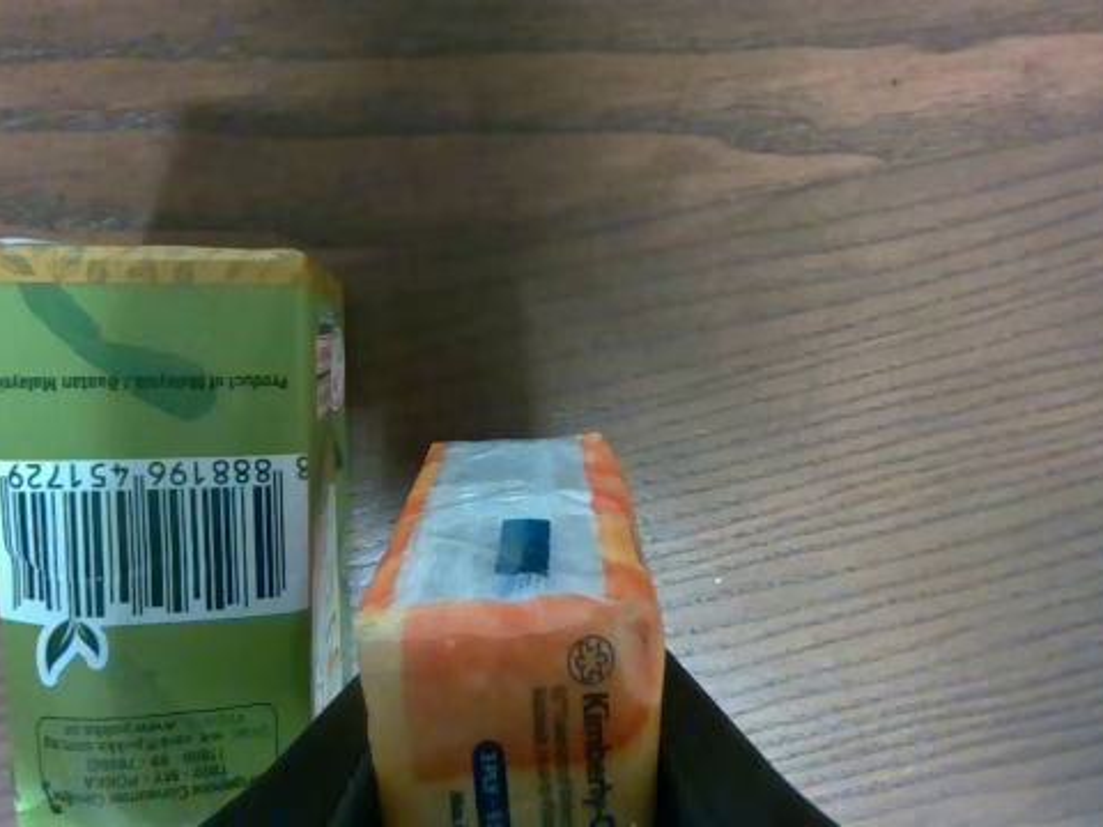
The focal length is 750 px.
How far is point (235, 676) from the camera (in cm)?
8.6
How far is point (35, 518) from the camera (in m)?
0.08
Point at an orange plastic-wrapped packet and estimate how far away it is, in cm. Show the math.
Location: (506, 619)
Edge pixels: (359, 630), (662, 630)
Apparent span = 662 - 359 = 303 px
Physical span ~ 2.7 cm
Depth = focal length * physical span / apparent span = 750 * 2.7 / 303 = 6.7 cm
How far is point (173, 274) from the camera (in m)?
0.08
